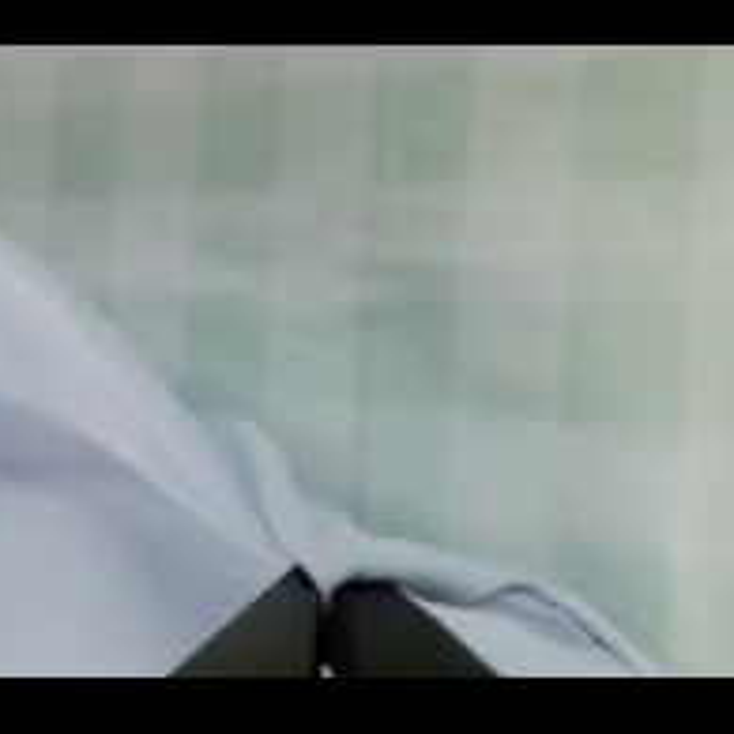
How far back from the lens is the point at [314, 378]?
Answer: The depth is 34.7 centimeters.
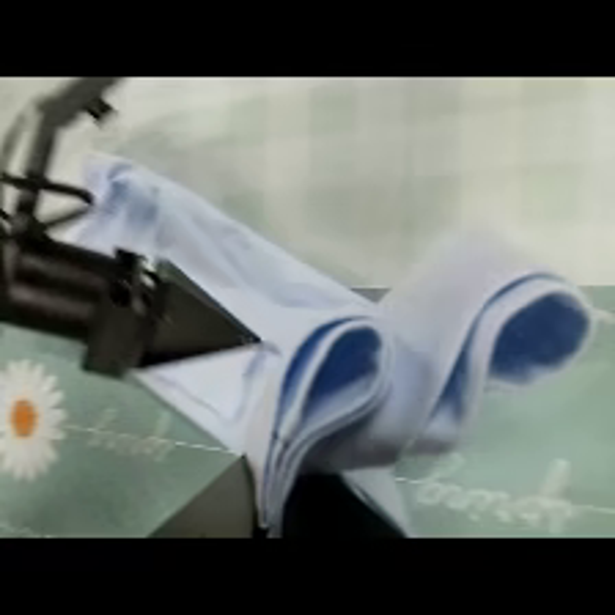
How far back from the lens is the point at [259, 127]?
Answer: The depth is 51.8 centimeters.
